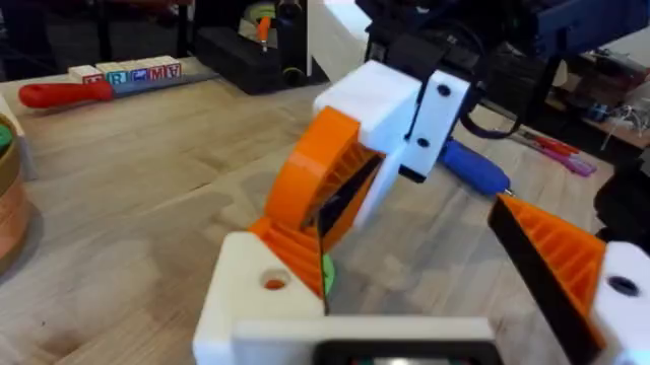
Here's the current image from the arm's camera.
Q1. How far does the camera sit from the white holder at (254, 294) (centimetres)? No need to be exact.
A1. 11 cm.

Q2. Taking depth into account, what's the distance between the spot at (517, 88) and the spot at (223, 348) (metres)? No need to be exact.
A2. 1.82 m.

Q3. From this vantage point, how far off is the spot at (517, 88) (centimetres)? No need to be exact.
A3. 162 cm.

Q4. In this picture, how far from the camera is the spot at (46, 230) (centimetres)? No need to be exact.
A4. 32 cm.

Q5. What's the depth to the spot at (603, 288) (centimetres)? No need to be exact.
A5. 11 cm.

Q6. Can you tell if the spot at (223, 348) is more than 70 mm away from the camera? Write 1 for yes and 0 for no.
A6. 1

